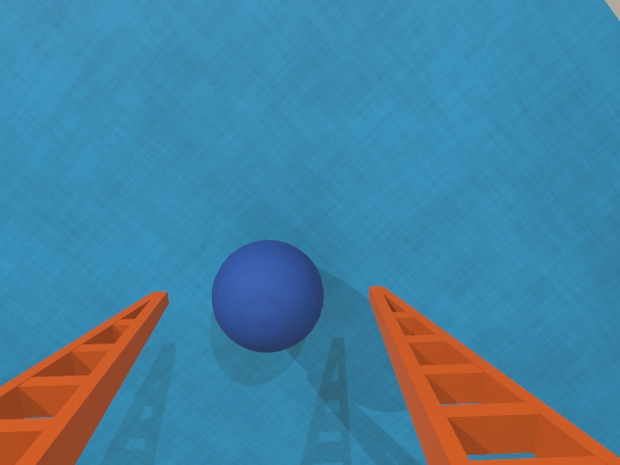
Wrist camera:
In this image, the depth of the ball at (267, 296) is roughly 144 mm.
As for the spot at (221, 395) and the spot at (107, 8), the farther away is the spot at (221, 395).
From where the picture was taken, the spot at (294, 12) is about 161 mm away.
The distance between the lens and the spot at (132, 20) is 161 mm.
When the spot at (226, 364) and the spot at (412, 52) are compared by distance to the camera, the closer is the spot at (412, 52).
The distance from the camera to the spot at (177, 170) is 174 mm.
The estimated distance from the ball at (267, 296) to the spot at (132, 20) is 115 mm.
